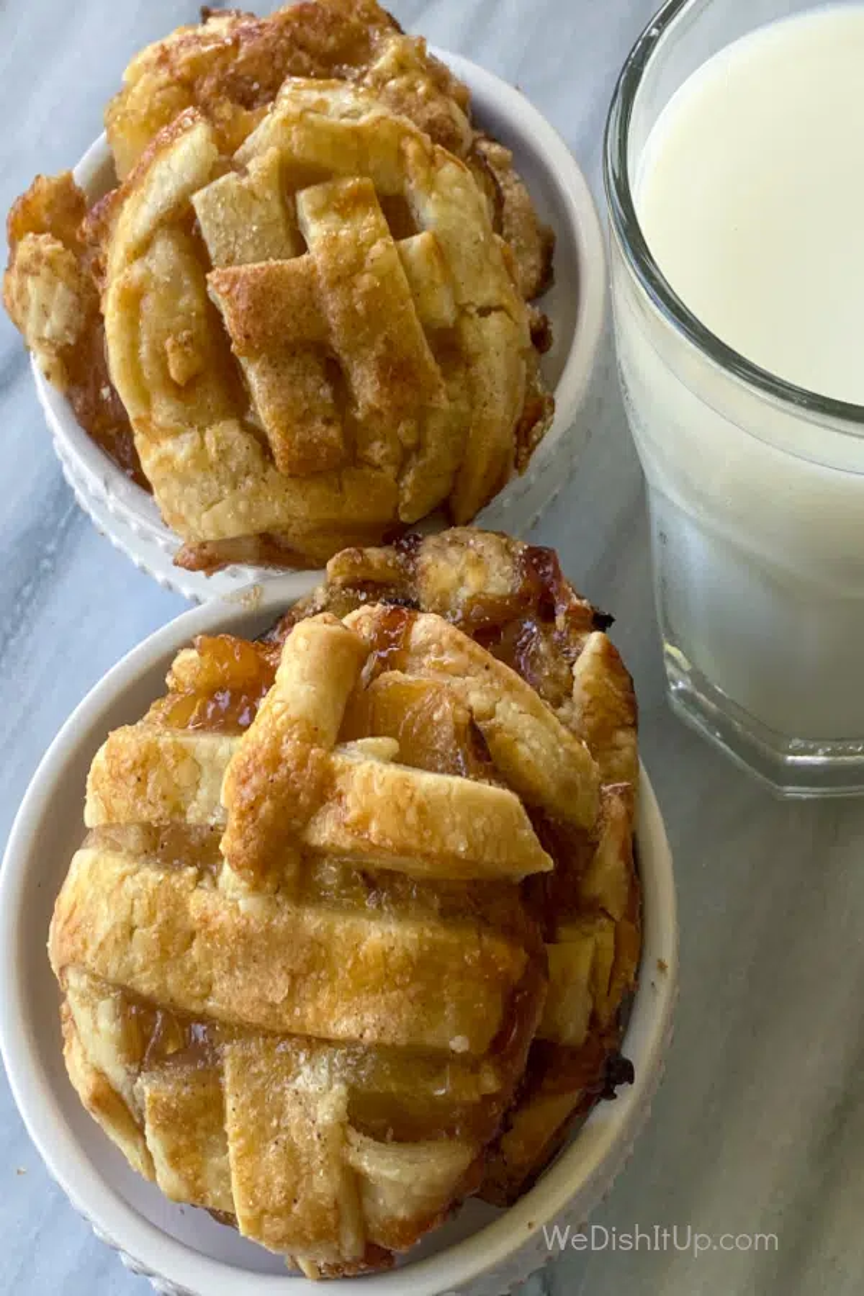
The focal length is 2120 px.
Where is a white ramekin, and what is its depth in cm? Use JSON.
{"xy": [560, 362], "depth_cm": 33.6}
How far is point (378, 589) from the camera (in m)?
0.302
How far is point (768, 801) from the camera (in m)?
0.355
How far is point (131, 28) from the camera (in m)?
0.422
